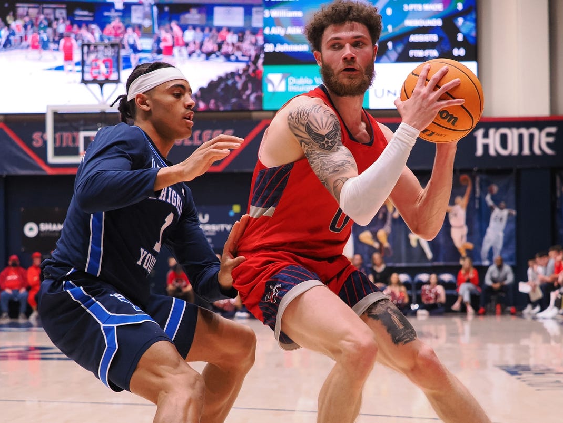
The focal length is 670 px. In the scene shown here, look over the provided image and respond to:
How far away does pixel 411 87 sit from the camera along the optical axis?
3.24m

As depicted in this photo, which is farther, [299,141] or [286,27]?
[286,27]

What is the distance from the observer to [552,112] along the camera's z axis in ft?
52.5

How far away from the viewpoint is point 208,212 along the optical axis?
15.7 metres

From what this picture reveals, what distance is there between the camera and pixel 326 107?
121 inches

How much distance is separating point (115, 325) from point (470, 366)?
503 cm

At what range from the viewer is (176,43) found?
1563 centimetres

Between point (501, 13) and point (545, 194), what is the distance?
14.6ft

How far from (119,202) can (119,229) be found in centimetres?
39

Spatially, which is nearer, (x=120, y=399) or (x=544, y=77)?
(x=120, y=399)

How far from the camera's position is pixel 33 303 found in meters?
14.1

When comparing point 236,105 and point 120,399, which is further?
point 236,105

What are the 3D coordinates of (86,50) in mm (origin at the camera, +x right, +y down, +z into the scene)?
(-3661, -3023, 12628)

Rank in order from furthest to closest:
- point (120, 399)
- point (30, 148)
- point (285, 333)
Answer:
point (30, 148)
point (120, 399)
point (285, 333)

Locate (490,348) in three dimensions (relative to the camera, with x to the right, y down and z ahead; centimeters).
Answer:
(262, 172, 844)

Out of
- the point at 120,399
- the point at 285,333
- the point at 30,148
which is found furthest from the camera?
the point at 30,148

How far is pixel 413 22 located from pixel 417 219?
13130mm

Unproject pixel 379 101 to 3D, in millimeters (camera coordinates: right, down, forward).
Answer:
(2277, -2551, 15550)

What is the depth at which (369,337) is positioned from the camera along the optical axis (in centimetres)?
278

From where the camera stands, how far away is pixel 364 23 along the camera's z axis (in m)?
3.29

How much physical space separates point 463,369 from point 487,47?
1123 centimetres

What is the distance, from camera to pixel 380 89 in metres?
15.5

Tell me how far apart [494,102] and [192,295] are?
8392mm
